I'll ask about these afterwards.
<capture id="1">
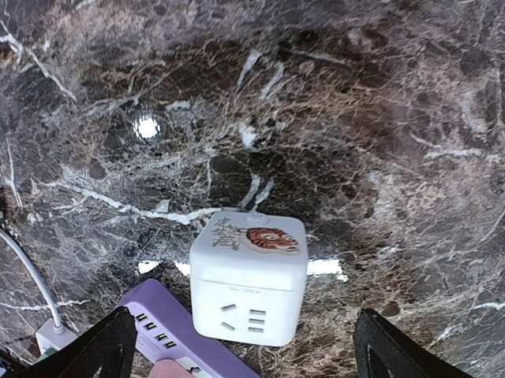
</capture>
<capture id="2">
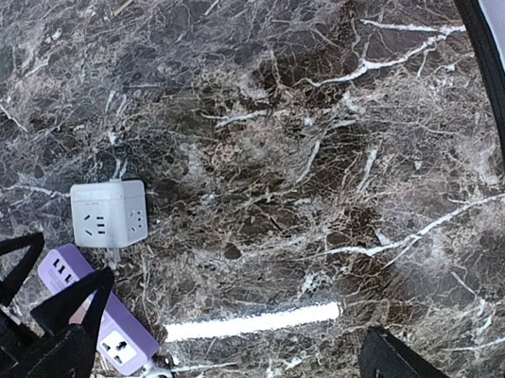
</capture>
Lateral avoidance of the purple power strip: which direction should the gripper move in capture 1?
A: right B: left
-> A
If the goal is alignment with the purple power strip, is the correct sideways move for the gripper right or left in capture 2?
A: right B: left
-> B
